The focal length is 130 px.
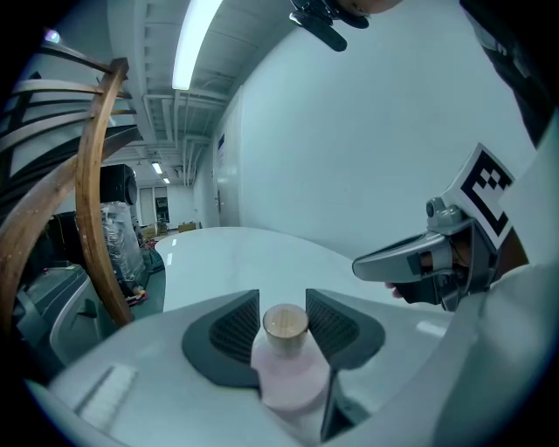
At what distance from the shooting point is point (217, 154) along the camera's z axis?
1.593m

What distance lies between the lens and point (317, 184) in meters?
0.504

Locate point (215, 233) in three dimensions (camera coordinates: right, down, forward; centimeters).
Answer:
(-38.9, 5.7, 74.0)

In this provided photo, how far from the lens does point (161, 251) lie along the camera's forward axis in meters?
0.452

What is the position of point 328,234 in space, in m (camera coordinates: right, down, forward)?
(0.185, 0.040, 0.492)

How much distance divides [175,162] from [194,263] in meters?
4.031

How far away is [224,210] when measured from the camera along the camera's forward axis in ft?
5.224

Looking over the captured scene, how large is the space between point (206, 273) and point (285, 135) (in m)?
0.683

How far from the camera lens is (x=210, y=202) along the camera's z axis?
225.2 centimetres

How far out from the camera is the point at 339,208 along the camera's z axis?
445mm

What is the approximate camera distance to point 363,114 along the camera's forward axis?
1.021 feet

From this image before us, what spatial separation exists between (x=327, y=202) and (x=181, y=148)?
127.46 inches

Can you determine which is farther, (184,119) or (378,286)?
(184,119)

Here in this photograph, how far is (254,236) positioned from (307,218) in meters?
0.291

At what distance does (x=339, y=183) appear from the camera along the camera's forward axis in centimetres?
43.2

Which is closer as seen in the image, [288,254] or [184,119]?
[288,254]

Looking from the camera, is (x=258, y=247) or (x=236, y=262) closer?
(x=236, y=262)
